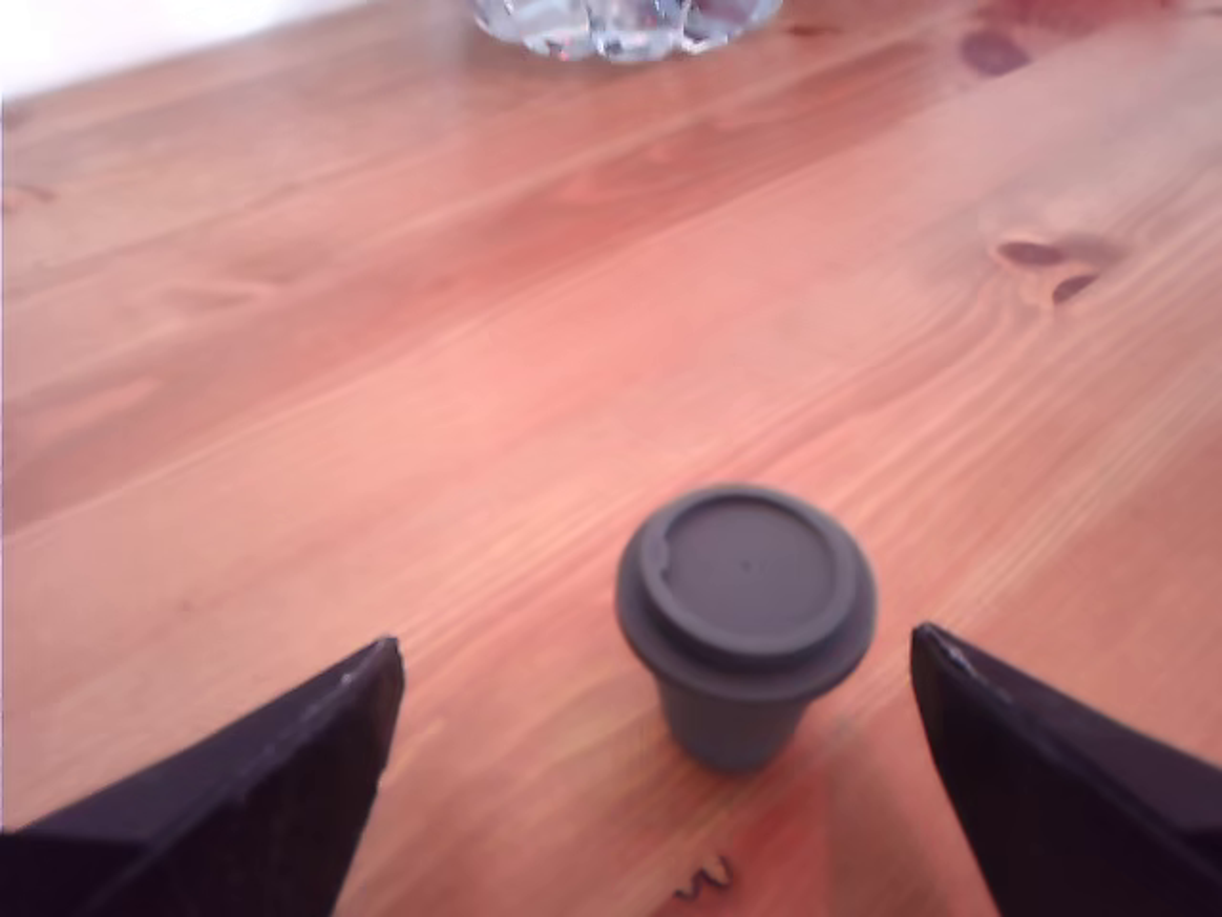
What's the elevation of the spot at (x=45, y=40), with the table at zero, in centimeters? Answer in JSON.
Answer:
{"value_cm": 1.8}
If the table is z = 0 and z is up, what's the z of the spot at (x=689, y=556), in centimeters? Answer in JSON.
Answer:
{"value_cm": 4.1}
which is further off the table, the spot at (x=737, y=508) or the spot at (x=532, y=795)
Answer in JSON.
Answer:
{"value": "spot at (x=737, y=508)"}
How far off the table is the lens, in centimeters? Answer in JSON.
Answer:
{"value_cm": 13.7}
